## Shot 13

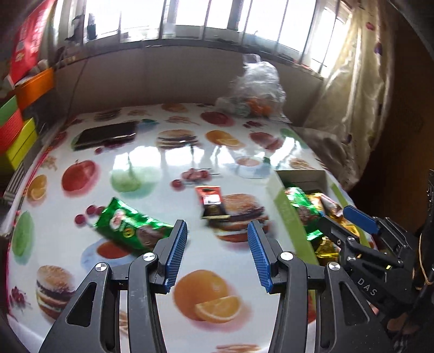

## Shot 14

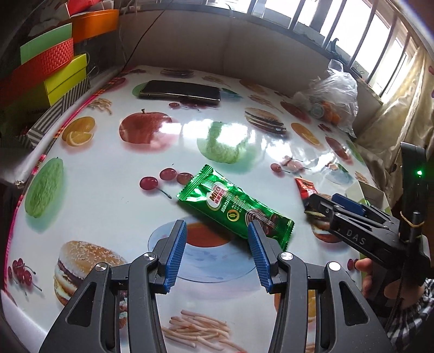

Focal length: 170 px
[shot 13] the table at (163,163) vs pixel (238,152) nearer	table at (163,163)
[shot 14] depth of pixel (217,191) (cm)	18
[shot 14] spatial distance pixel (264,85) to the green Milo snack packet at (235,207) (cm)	48
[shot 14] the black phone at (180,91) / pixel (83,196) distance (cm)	26
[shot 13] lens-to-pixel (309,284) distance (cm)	6
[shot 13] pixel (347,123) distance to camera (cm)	51
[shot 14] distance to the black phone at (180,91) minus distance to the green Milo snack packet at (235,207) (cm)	13
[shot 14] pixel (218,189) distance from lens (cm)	18
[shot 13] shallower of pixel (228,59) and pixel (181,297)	pixel (181,297)
